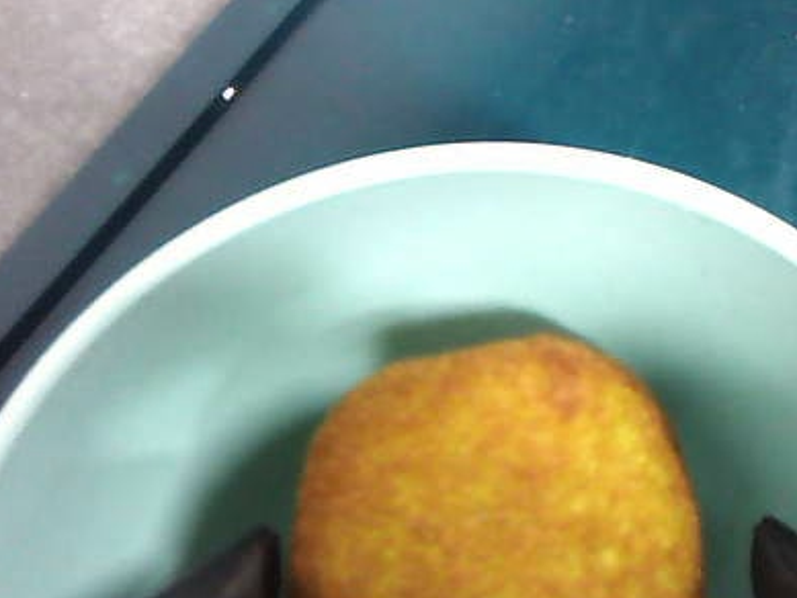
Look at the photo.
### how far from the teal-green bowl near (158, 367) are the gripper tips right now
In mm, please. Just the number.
52

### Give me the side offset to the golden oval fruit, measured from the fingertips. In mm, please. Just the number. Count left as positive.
4

